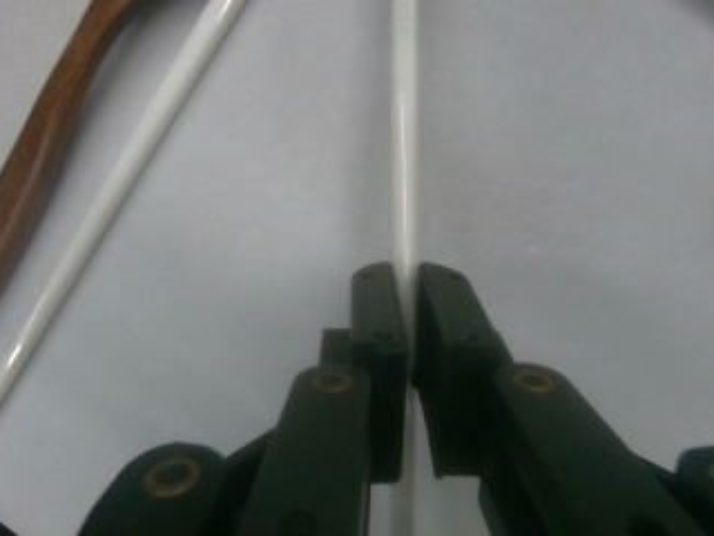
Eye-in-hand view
Operator: What depth would a depth sensor at the camera report for the spot at pixel (x=485, y=300)? Round it.
Robot: about 0.13 m
Operator: Please report the distance between the lens and the spot at pixel (x=228, y=222). Round it.
Robot: about 0.13 m
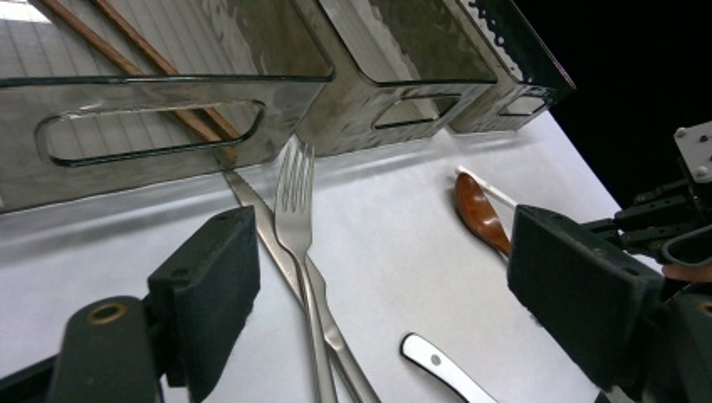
Operator: What depth would a depth sensor at the camera report for the spot at pixel (x=163, y=219)? Round it.
Robot: about 0.18 m
Operator: Please report the distance between the lens and the spot at pixel (x=150, y=93). Round it.
Robot: about 0.13 m
